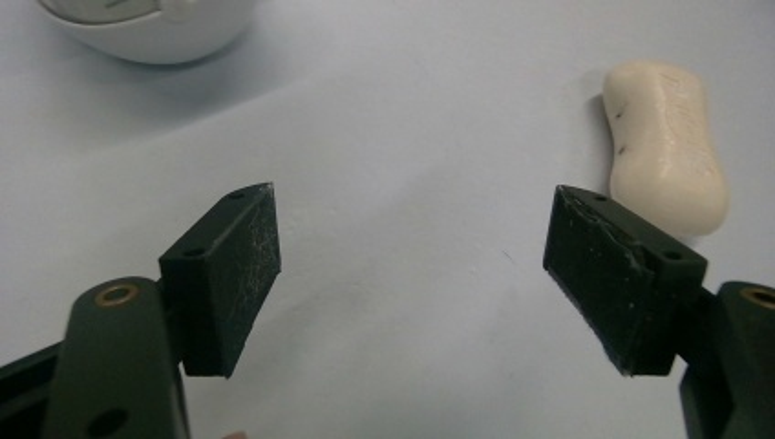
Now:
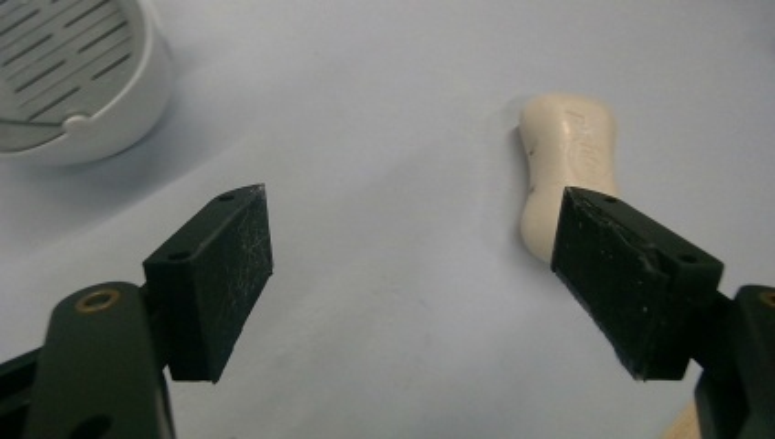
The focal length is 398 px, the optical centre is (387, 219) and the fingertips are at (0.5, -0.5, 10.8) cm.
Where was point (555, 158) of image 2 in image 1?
[648, 119]
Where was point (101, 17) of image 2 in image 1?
out of view
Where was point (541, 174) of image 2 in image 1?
[634, 134]
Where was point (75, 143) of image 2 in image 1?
[162, 28]
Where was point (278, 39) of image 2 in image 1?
out of view
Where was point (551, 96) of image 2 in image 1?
[641, 60]
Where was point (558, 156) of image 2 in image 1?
[654, 116]
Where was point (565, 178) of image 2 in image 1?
[666, 136]
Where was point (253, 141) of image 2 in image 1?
[329, 75]
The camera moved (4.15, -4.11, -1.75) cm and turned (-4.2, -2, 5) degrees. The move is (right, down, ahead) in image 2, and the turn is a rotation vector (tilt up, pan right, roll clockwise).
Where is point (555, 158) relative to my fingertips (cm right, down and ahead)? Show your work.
Match in image 1: (648, 119)
Lens distortion: small
Corrected for the turn = (648, 119) rotated by (4.2, 2, -5) degrees = (663, 60)
Parallax in x = 663 - 555 = 108 px
Pixels from centre = 663 - 387 = 276 px
Depth = (focal length · move right - pixels from centre · move ahead) / parallax = (398 · 4.15 - 276 · (-1.75)) / 108 = (1651.7 - (-483)) / 108 = 2134.7 / 108 = 19.8 cm
Right of the camera = (x - centre x) · depth / focal length = (555 - 387) · 19.8 / 398 = 8.4 cm
Down from the camera = (y - centre y) · depth / focal length = (158 - 219) · 19.8 / 398 = -3.0 cm
Offset = (right, down, depth) - fingertips = (8.4, -3.0, 19.8) - (0.5, -0.5, 10.8) = (7.9, -2.5, 9.0) cm
Would the fingertips close on that exact spot? no
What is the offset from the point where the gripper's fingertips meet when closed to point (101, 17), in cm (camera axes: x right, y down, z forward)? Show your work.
Match in image 1: out of view, so can't triangulate
Estimated depth ≈ 17.5 cm
Right of the camera ≈ -12.7 cm
Down from the camera ≈ -9.0 cm
Offset = (right, down, depth) - fingertips = (-12.7, -9.0, 17.5) - (0.5, -0.5, 10.8) = (-13.2, -8.5, 6.7) cm
Would the fingertips close on that exact spot? no
